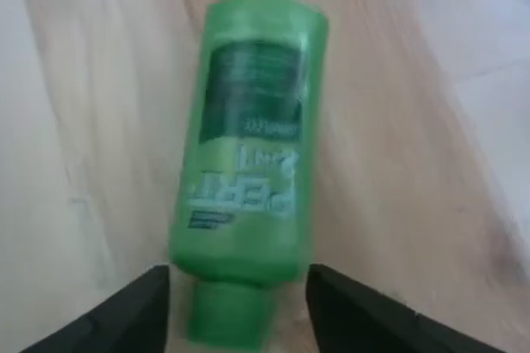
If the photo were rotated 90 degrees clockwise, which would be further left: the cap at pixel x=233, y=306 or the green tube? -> the cap
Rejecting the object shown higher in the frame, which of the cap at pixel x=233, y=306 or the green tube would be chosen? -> the cap
